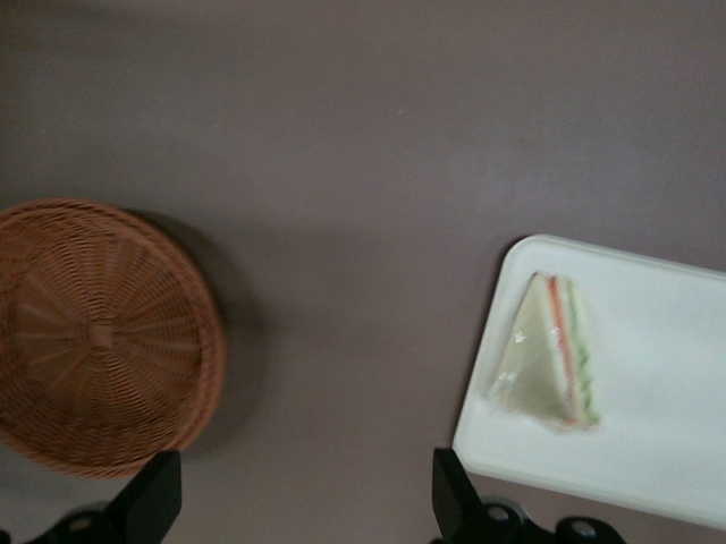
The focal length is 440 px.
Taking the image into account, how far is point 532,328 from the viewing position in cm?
45.3

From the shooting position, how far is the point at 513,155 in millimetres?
426

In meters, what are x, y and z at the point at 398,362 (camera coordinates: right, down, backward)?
(0.035, 0.091, -0.473)

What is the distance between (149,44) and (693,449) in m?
0.698

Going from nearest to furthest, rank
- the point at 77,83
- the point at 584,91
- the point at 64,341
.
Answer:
the point at 584,91 < the point at 77,83 < the point at 64,341

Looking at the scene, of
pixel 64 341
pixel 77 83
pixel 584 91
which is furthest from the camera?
pixel 64 341

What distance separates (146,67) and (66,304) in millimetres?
263

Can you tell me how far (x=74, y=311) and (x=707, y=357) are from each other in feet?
2.185

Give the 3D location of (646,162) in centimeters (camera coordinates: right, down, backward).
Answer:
(26.8, -11.0, -41.9)

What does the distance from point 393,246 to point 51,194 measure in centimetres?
36.7

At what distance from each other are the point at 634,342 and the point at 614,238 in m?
0.111

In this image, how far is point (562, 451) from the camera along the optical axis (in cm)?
47.5

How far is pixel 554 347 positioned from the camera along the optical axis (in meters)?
0.456

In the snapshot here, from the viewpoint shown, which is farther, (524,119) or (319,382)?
(319,382)

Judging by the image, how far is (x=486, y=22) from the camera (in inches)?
16.03

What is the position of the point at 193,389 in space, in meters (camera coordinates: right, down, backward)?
(-0.183, 0.119, -0.466)

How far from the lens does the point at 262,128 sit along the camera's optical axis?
1.438 ft

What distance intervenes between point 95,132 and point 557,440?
1.920ft

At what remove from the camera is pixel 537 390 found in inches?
18.29

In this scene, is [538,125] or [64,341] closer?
[538,125]

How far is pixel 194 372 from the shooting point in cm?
47.1

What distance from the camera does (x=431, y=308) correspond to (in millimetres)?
460

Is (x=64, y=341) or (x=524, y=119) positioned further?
(x=64, y=341)
